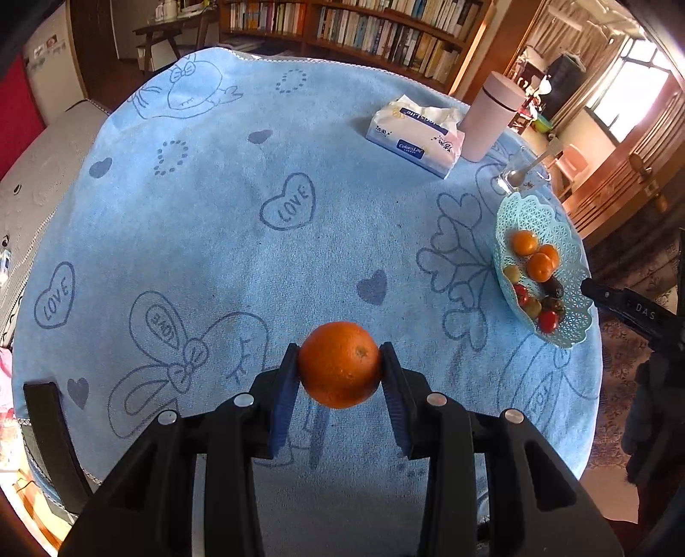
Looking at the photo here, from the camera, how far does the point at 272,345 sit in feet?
0.729

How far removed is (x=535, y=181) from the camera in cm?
30.5

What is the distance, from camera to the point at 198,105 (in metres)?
0.300

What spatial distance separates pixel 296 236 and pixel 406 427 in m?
0.224

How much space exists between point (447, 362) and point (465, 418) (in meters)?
0.192

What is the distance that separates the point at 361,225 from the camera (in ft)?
0.926

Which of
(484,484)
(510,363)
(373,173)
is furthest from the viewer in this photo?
(373,173)

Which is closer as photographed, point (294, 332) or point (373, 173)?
point (294, 332)

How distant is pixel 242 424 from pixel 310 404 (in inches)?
5.94

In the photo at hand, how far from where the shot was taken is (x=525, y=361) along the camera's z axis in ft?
0.834

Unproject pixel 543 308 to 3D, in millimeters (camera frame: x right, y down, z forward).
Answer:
(261, 33, 265)

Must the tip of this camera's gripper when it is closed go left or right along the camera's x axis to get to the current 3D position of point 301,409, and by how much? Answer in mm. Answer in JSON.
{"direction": "left", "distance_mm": 32}

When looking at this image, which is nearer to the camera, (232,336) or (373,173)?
(232,336)

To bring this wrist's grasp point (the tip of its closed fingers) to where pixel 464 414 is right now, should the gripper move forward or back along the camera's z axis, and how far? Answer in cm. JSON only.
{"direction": "back", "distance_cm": 6.2}

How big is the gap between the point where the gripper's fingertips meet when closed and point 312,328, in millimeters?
106

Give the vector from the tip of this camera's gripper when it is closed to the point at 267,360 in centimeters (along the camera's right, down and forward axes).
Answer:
(-6.3, 3.3, 8.6)

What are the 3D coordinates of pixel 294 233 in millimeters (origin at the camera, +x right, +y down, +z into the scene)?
(-47, -51, 265)

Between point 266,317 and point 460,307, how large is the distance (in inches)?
7.90

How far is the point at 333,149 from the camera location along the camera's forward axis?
0.315 m

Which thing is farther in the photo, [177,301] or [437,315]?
[437,315]

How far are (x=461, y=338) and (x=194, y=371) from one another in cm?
26.2

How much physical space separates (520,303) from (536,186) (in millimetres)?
210

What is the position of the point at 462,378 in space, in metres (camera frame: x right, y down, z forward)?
(0.124, 0.098, 0.236)

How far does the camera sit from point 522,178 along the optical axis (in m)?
0.319

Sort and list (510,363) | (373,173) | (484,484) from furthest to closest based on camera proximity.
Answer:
(373,173) > (510,363) > (484,484)

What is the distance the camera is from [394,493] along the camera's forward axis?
181 millimetres

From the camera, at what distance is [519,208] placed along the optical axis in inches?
11.82
